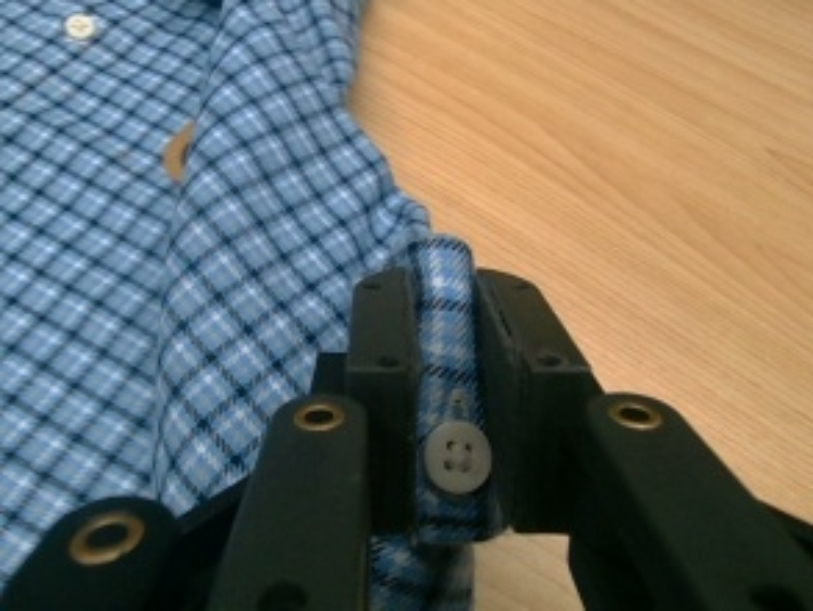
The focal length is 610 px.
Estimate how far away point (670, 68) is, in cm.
27.4
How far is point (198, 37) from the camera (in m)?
0.24
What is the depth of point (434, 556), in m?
0.09
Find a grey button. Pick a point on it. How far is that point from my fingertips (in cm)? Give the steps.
Where the fingertips would meet: pixel (435, 312), depth ≈ 11.2 cm
Grey button: pixel (459, 459), depth ≈ 8.9 cm
Forward = object depth - fingertip depth = 8.9 - 11.2 = -2.3 cm
Right of the fingertips ≈ 0.2 cm
Down from the fingertips ≈ 2.0 cm
Total distance = √(forward² + right² + down²) = √((-2.3)² + 0.2² + 2.0²) = 3.1 cm
